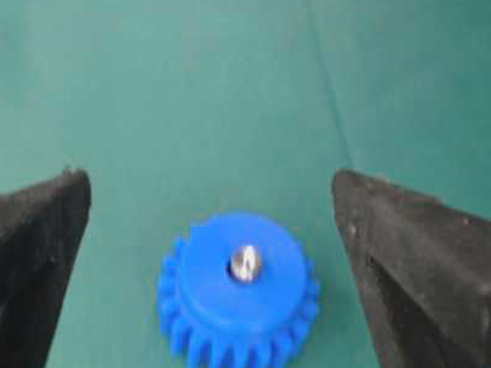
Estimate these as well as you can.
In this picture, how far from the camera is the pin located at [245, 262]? 30cm
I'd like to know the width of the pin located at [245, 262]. 1cm
